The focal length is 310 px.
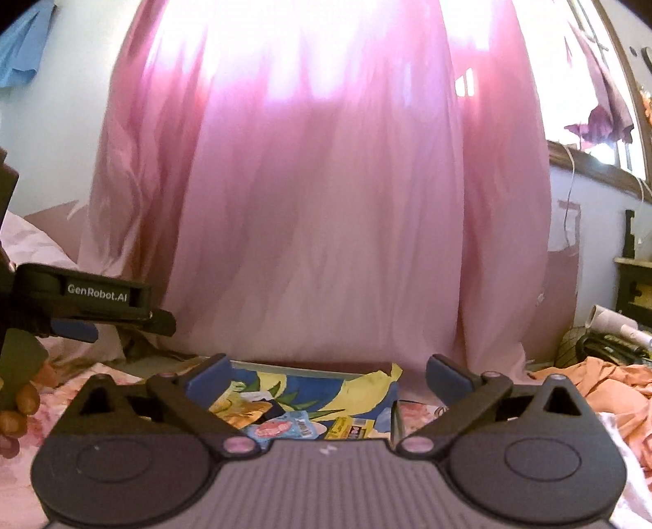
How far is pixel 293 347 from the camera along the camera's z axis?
50.7 centimetres

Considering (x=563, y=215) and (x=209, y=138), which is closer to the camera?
(x=209, y=138)

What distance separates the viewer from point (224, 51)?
1.629 ft

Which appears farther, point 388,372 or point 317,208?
point 317,208

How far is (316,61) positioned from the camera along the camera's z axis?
54.1 cm

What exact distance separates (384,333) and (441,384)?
0.37 meters

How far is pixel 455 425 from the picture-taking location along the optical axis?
5.9 centimetres

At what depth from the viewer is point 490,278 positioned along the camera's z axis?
0.52m

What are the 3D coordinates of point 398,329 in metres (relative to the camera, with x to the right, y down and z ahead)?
(0.115, 0.101, 0.464)

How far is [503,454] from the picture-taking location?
0.04m

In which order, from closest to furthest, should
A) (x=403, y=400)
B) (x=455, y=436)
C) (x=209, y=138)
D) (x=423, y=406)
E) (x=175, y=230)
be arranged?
(x=455, y=436) < (x=423, y=406) < (x=403, y=400) < (x=209, y=138) < (x=175, y=230)

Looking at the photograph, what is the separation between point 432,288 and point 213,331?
1.408ft

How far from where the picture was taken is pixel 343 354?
48.2 cm

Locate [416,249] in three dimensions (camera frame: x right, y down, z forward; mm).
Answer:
(143, -24, 471)

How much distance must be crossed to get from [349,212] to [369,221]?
0.134 feet

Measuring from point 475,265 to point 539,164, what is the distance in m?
0.25

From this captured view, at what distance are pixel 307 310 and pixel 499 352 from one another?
407 mm

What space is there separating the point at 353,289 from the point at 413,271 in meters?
0.10

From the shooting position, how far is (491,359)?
0.54m

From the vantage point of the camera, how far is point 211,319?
59.0 cm

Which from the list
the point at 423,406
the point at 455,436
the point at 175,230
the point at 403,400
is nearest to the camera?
the point at 455,436

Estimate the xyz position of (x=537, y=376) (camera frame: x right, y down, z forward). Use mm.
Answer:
(492, 252, 544)

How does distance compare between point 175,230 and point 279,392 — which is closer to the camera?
point 279,392
